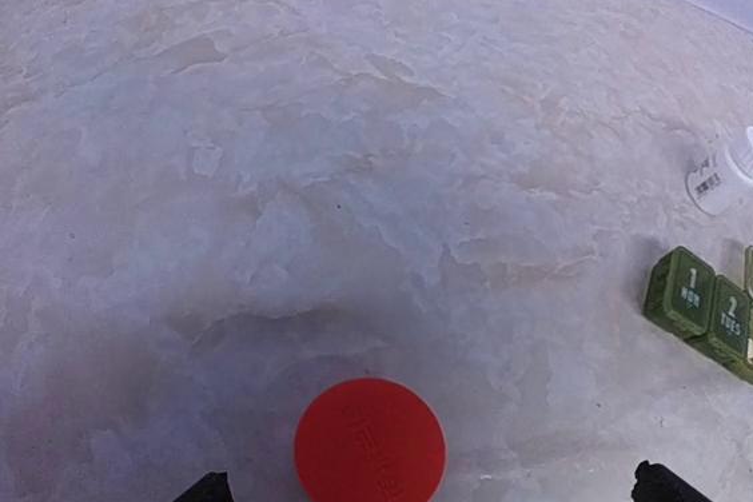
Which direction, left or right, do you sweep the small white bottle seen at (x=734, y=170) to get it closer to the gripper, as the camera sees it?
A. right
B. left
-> B.
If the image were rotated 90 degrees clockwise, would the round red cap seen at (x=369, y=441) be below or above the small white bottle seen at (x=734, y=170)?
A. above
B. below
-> A.
